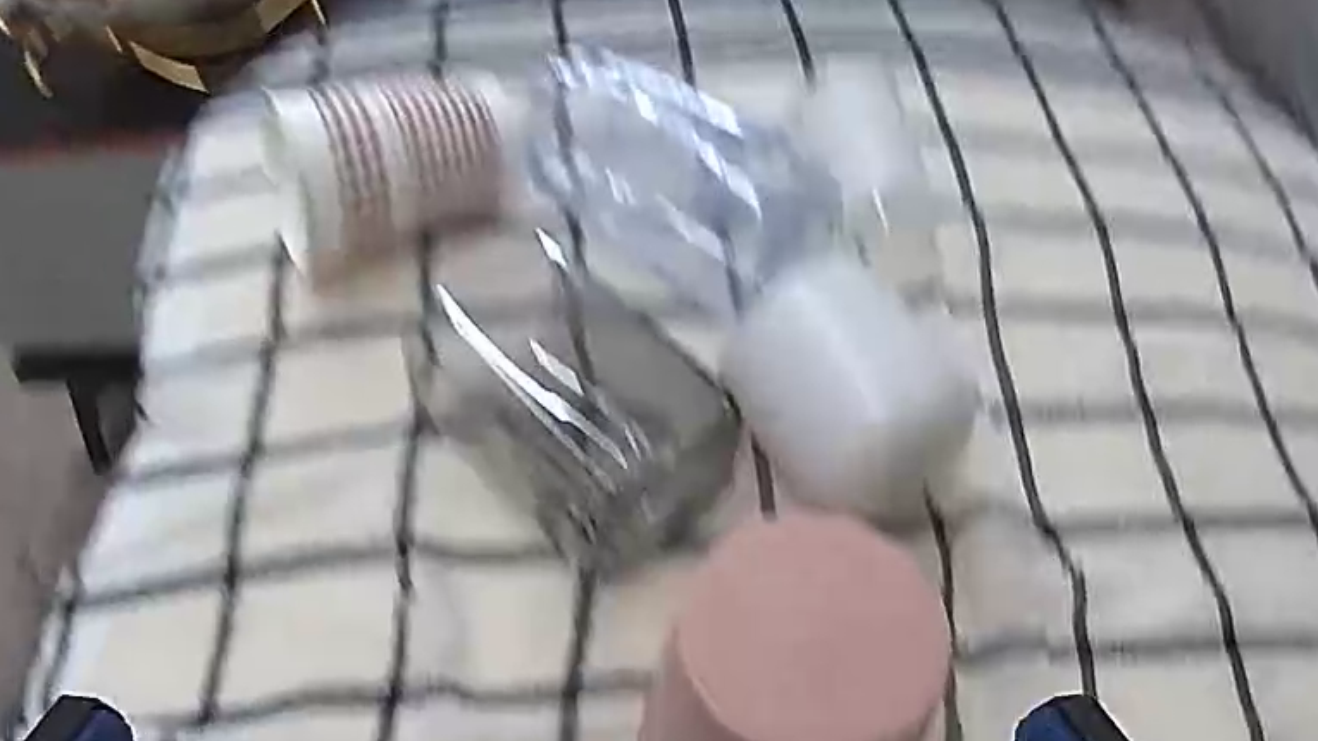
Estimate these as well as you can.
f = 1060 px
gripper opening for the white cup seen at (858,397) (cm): 9
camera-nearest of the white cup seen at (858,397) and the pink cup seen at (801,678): pink cup
